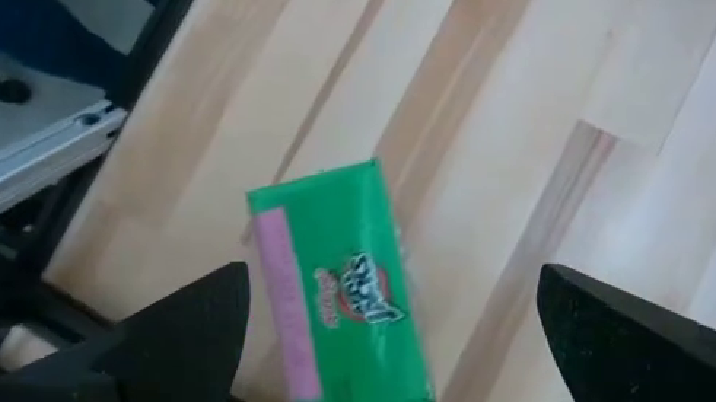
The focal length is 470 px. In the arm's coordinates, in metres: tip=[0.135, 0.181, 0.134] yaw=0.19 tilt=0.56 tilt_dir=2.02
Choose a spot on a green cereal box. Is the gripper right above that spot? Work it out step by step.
Green cereal box: at (339, 294)
Where the gripper would land: (401, 283)
Error right in the picture: about -0.017 m
Error up in the picture: about -0.003 m
Picture right, in the arm's axes = (cos(yaw), sin(yaw)) = (cos(0.19), sin(0.19)) = (0.982, 0.189)
Picture up, in the arm's axes = (-sin(yaw), cos(yaw)) = (-0.189, 0.982)
Move = error right * picture right + error up * picture up = -0.017 * (0.982, 0.189) + (-0.003) * (-0.189, 0.982) = (-0.016, -0.006) m
Target = tip + move = (0.135, 0.181) + (-0.016, -0.006) = (0.119, 0.175) m
Length of the move = sqrt((-0.016)^2 + (-0.006)^2) = 0.017 m
Lined up (within 0.02 m)? 0.017 < 0.02, so yes
